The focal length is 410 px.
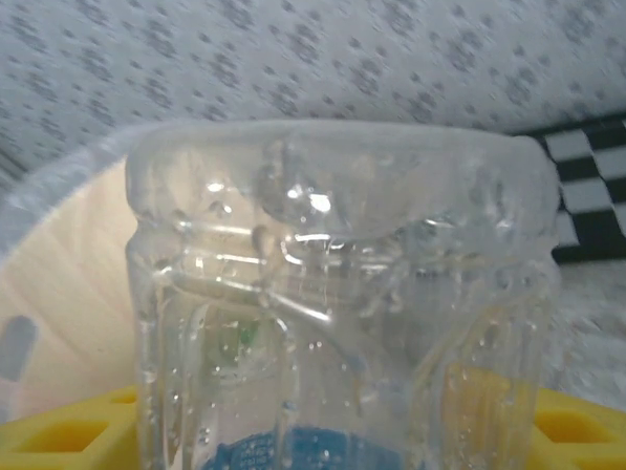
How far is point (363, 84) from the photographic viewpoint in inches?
20.60

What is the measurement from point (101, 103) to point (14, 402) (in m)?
0.466

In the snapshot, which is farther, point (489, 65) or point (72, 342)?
point (489, 65)

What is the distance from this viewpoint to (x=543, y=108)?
51.1 cm

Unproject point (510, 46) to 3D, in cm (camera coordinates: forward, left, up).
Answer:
(45.8, -22.1, 21.1)

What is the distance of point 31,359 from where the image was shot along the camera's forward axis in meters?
0.317

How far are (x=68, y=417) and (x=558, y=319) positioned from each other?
0.454 metres

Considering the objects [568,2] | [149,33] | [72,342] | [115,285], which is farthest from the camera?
[149,33]

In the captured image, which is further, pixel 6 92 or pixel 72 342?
pixel 6 92

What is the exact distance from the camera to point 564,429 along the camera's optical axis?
70 mm

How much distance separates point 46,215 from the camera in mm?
325

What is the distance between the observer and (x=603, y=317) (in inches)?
15.70

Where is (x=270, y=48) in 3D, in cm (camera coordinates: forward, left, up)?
(50.3, 5.3, 22.9)

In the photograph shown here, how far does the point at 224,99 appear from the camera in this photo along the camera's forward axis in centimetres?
57.3

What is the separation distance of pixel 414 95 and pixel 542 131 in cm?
16.5

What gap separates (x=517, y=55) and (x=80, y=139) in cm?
66.3

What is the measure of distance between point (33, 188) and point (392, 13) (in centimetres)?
39.3

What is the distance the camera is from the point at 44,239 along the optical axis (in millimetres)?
326

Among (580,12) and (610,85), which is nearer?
(580,12)

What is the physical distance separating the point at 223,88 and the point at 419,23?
0.873 feet

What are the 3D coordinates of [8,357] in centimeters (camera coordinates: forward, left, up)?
(30.1, 22.8, -9.2)

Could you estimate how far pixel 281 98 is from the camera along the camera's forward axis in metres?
0.560

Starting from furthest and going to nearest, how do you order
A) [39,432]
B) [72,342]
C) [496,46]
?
[496,46], [72,342], [39,432]
